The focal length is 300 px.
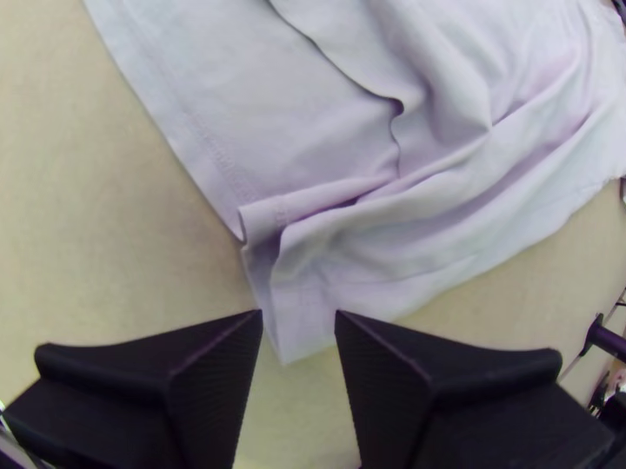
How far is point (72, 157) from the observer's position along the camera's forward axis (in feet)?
0.342

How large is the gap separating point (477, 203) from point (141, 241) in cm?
16.5

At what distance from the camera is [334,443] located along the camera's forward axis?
0.172 meters

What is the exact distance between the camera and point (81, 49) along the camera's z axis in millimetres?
93

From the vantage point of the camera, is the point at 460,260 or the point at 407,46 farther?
the point at 460,260

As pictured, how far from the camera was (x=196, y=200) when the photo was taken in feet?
0.405

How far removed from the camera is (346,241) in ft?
0.437

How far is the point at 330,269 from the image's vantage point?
0.139 meters

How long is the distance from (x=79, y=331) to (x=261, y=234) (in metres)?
0.116

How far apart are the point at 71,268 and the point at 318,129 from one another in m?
0.139

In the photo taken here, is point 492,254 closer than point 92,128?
No

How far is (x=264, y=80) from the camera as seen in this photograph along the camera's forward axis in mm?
119

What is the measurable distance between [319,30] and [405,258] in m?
0.117

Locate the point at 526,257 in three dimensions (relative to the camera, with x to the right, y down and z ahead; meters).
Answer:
(0.158, 0.016, 0.181)

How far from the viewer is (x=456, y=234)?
5.35 inches

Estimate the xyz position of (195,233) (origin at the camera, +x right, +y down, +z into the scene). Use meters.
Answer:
(-0.052, -0.001, 0.126)

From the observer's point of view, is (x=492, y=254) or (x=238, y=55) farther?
(x=492, y=254)

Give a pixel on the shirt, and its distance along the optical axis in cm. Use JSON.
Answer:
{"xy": [422, 226], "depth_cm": 13.7}
